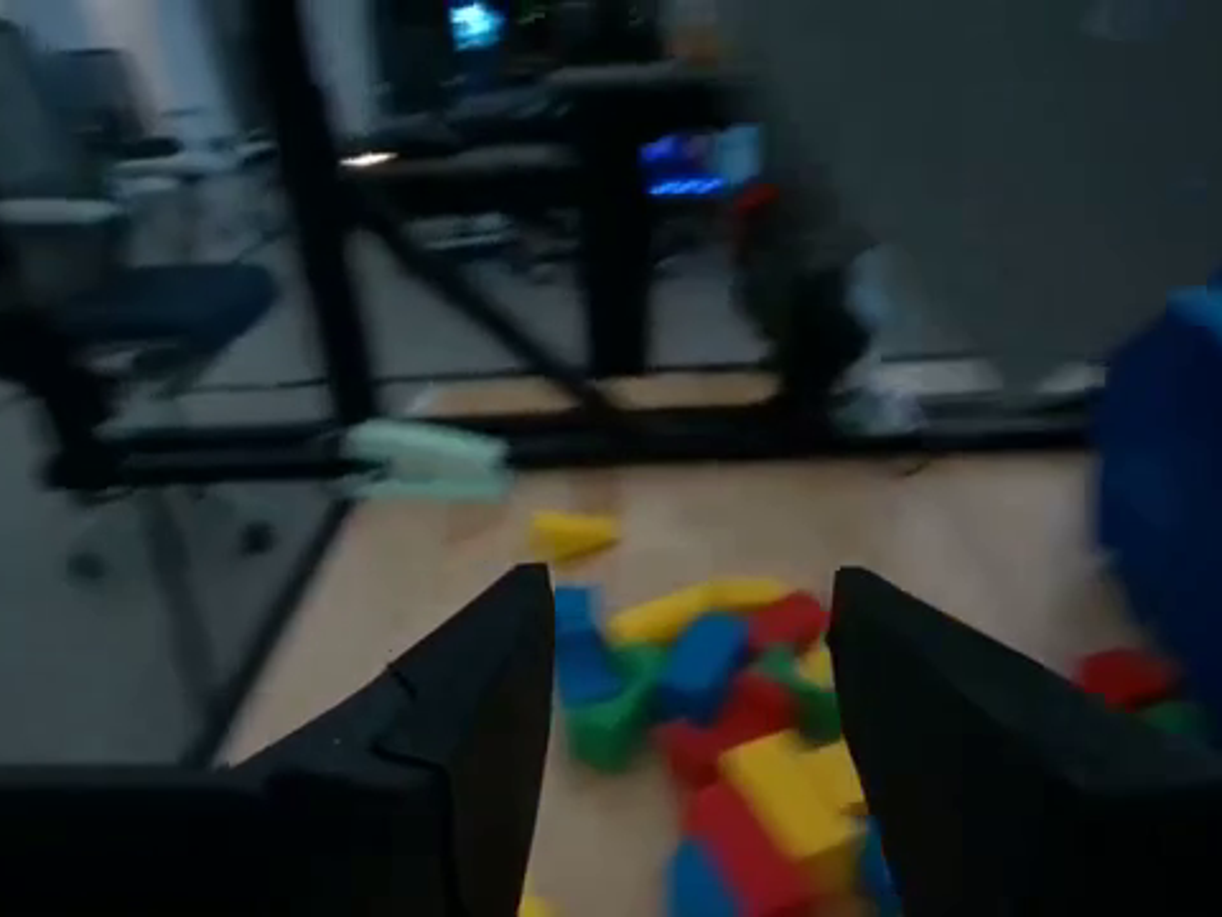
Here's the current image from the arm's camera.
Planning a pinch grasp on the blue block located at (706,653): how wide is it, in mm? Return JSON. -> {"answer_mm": 31}
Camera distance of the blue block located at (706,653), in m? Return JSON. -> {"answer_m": 0.420}
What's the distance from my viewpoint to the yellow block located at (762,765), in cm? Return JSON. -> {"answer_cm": 35.4}
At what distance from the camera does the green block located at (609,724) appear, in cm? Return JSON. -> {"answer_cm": 38.4}
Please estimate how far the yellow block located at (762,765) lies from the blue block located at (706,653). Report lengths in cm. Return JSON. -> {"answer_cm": 7.5}
